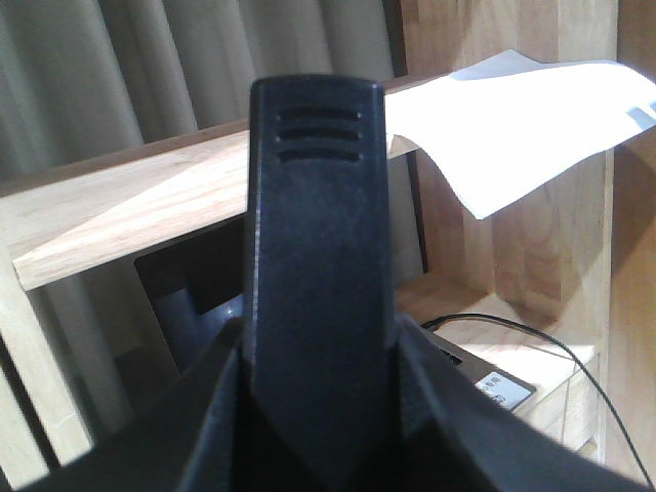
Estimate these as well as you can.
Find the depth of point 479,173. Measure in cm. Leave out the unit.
37.5
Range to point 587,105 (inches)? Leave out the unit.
17.9
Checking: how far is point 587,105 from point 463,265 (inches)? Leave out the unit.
16.0
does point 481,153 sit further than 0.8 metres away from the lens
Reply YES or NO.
NO.
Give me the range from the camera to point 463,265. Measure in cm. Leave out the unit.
82.1
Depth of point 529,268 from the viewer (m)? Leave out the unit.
0.707
